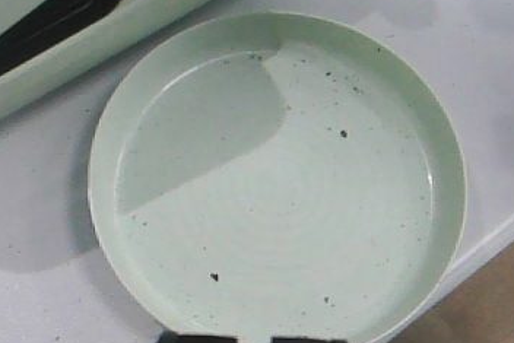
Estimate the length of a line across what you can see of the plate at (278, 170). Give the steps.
Physical size: about 18.4 cm
Opposite edges: (89, 203), (461, 165)
Apparent size = sqrt((461 - 89)^2 + (203 - 165)^2) = 374 px
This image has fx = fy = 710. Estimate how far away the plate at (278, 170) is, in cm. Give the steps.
Distance = focal length * physical size / apparent size = 710 * 18.4 / 374 = 34.9 cm
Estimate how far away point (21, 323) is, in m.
0.338
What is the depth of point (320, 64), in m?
0.387
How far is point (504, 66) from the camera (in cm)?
40.0
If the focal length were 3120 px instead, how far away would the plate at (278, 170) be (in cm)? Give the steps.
Distance = focal length * physical size / apparent size = 3120 * 18.4 / 374 = 153.5 cm
